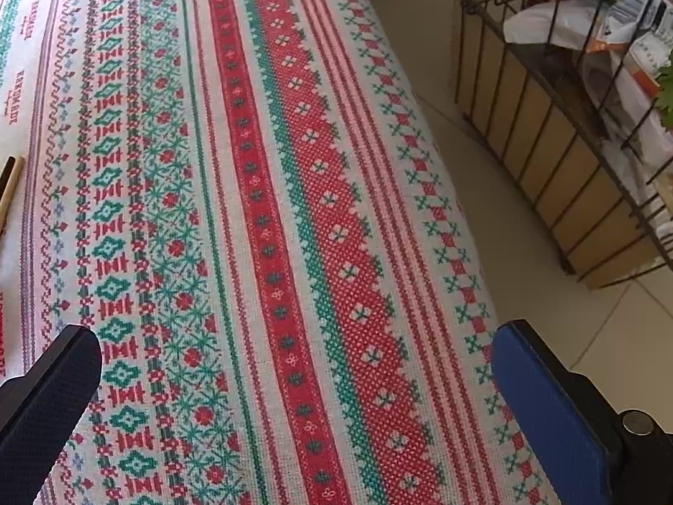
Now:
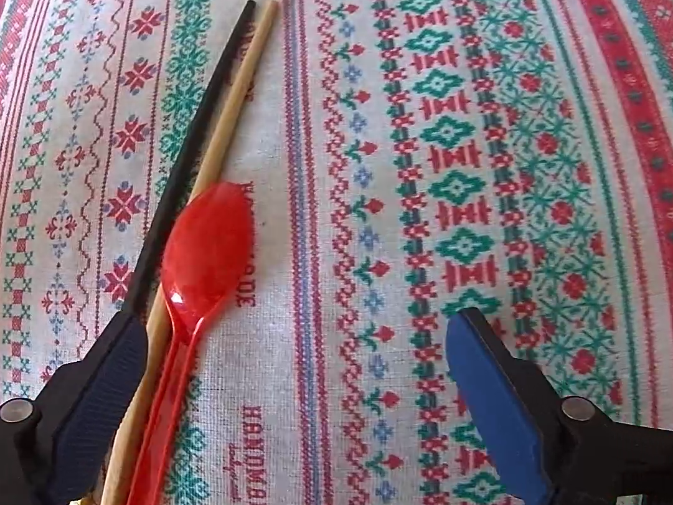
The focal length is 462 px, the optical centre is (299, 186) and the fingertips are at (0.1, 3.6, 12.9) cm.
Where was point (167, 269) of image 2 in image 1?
out of view
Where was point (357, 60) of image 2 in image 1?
[63, 198]
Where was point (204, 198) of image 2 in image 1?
out of view
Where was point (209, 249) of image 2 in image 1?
out of view
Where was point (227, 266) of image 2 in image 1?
out of view
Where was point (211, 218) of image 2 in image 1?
out of view
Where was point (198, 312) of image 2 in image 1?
out of view
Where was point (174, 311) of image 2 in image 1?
out of view
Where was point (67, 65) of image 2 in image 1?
out of view
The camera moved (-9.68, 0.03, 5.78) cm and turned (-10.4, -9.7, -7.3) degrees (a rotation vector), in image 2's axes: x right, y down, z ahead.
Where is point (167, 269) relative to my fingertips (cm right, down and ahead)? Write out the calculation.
Match in image 1: out of view, so can't triangulate
Estimated depth ≈ 13.9 cm
Right of the camera ≈ -4.1 cm
Down from the camera ≈ 2.6 cm
From the fingertips = (right, down, depth) − fingertips = (-4.1, 2.6, 13.9) − (0.1, 3.6, 12.9) = (-4.2, -1.0, 1.0) cm
Between the fingers? maybe
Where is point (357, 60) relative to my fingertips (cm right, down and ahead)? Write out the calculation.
Match in image 1: (63, 198)
Lens distortion: too large to triangulate
Estimated depth ≈ 15.7 cm
Right of the camera ≈ 2.1 cm
Down from the camera ≈ -4.4 cm
From the fingertips = (right, down, depth) − fingertips = (2.1, -4.4, 15.7) − (0.1, 3.6, 12.9) = (2.0, -8.0, 2.8) cm
Between the fingers? no
